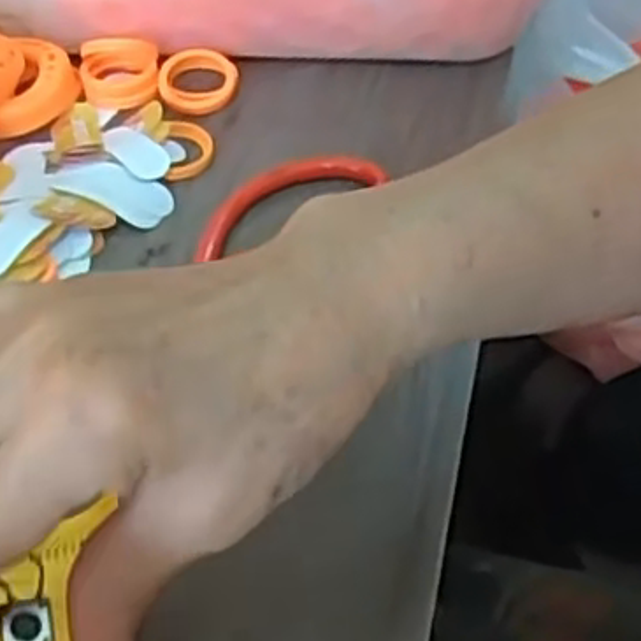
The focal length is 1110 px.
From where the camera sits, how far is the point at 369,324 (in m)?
0.257

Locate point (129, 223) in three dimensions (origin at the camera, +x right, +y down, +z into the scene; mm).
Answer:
(-75, -38, 431)

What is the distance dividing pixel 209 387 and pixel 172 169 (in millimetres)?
232

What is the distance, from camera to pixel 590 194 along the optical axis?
0.955ft

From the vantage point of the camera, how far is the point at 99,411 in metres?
0.226

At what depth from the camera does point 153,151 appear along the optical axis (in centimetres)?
45.3

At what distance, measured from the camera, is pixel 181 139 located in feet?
1.528

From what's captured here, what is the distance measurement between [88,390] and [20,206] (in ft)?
0.742

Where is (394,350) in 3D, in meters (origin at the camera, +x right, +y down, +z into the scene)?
(0.017, 0.006, 0.260)

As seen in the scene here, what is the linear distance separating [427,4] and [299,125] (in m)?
0.080

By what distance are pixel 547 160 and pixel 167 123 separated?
218mm

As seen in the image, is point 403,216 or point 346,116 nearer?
point 403,216

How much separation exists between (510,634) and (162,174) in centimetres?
23.2

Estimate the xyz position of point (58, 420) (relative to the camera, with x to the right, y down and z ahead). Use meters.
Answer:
(-0.053, 0.020, 0.227)

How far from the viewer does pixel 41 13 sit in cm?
48.9

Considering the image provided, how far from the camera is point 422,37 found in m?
0.497

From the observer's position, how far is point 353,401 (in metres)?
0.254

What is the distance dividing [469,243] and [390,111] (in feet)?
0.753

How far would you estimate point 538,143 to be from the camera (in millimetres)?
302
